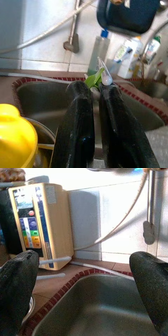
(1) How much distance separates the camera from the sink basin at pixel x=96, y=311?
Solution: 0.508 meters.
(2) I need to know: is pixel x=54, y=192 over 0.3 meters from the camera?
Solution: Yes.
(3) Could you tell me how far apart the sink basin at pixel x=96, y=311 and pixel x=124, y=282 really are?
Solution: 0.154 meters.
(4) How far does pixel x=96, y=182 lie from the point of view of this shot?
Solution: 0.486 meters.
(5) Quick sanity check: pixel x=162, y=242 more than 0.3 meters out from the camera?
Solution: Yes.
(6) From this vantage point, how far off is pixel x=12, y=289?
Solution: 0.062 meters.
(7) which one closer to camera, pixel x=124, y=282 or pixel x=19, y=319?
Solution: Pixel x=19, y=319.
